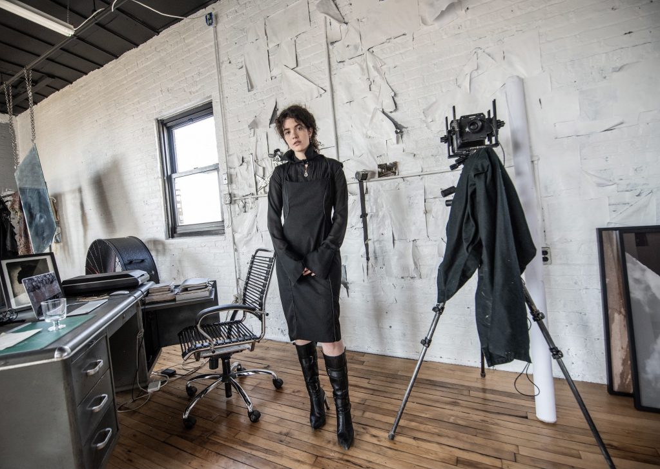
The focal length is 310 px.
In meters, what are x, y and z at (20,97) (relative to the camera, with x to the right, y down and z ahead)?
(-5.30, -2.34, 5.39)

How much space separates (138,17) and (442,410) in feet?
15.5

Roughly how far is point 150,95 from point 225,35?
1408 millimetres

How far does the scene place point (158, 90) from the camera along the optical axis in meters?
3.88

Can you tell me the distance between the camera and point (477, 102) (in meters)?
2.16

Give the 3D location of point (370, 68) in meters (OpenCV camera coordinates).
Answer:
(0.32, -1.32, 2.51)

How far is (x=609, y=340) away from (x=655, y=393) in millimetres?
300

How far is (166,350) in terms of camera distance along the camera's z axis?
3148 millimetres

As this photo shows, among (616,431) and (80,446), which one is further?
(616,431)

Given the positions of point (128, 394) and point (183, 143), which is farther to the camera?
point (183, 143)

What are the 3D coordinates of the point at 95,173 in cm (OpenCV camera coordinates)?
(-355, -93, 476)

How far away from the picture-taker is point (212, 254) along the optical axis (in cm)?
358

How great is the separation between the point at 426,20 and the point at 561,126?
1183 millimetres

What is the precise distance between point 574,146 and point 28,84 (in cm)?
650

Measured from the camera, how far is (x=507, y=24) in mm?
2051

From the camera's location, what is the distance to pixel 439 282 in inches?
65.5

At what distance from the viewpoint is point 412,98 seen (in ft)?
7.75

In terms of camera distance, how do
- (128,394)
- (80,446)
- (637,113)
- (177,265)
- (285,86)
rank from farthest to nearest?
1. (177,265)
2. (285,86)
3. (128,394)
4. (637,113)
5. (80,446)

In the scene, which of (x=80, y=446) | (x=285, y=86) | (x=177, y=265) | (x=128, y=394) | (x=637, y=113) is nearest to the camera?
(x=80, y=446)

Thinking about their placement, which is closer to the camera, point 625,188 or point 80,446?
point 80,446

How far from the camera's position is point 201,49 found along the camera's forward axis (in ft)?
11.4

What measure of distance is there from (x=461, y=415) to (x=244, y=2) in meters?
3.89

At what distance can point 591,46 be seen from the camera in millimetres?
1870
